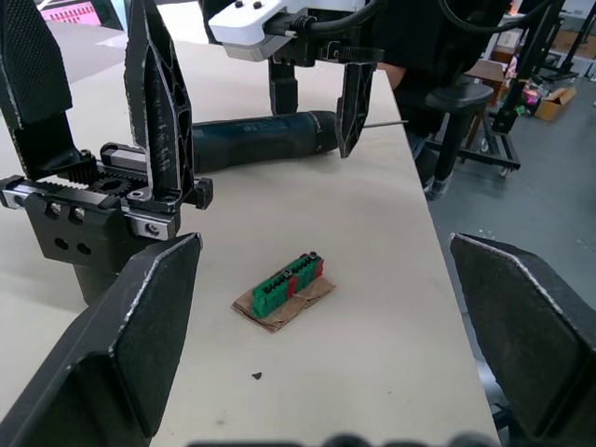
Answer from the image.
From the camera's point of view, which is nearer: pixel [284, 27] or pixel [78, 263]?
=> Pixel [78, 263].
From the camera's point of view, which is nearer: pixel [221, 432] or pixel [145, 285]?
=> Pixel [145, 285].
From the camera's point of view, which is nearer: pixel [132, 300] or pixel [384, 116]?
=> Pixel [132, 300].
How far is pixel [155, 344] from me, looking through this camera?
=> 7.0 centimeters.
